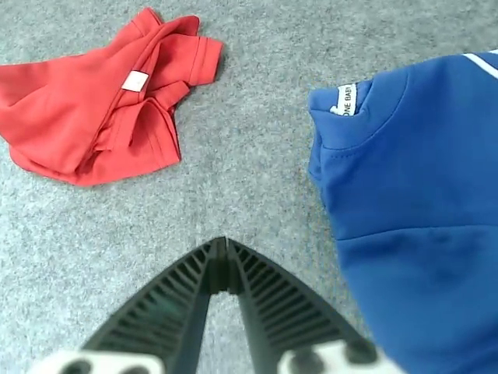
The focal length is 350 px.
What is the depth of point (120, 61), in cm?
24.9
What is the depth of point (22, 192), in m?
0.303
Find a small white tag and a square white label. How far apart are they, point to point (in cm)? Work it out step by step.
Small white tag: pixel (346, 98), depth ≈ 19.7 cm
Square white label: pixel (134, 80), depth ≈ 24.6 cm
Gap across the image ≈ 13.7 cm
Depth gap = 24.6 - 19.7 = 4.9 cm
Distance = sqrt(gap across the image^2 + depth gap^2) = sqrt(13.7^2 + 4.9^2) = 14.5 cm
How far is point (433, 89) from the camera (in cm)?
20.0
